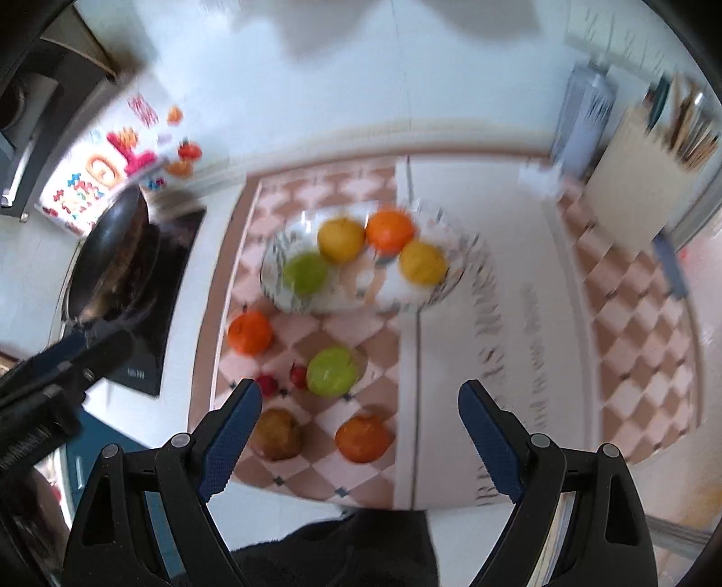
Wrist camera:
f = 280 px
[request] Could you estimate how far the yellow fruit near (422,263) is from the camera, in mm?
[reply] 299 millimeters.
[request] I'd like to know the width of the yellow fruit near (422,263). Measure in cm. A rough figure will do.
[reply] 6 centimeters.
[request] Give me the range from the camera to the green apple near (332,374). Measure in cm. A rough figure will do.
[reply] 29 centimeters.
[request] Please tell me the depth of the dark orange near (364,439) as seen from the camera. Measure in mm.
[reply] 254 millimeters.
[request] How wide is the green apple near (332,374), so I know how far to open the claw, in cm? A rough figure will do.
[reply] 6 centimeters.
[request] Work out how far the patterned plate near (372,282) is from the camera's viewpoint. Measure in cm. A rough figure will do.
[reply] 36 centimeters.
